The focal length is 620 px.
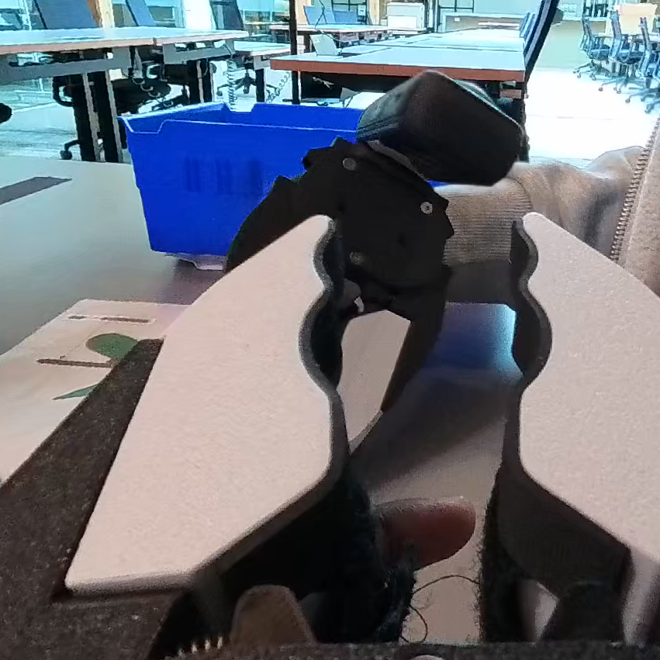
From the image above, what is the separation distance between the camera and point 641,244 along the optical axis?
265 millimetres

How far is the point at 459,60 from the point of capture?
73.33 inches

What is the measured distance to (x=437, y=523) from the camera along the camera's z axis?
0.245 meters

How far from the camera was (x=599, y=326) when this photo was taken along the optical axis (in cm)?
8.8

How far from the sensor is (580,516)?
6.6 centimetres

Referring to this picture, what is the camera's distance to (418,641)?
210mm

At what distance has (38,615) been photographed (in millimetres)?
68
